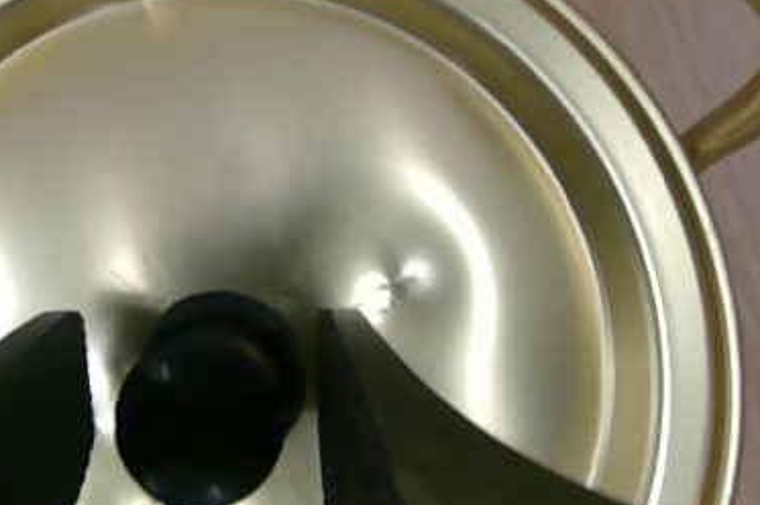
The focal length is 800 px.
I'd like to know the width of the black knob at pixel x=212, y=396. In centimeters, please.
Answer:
2.2
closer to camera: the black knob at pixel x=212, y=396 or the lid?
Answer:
black knob
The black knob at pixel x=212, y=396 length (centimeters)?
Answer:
3.1
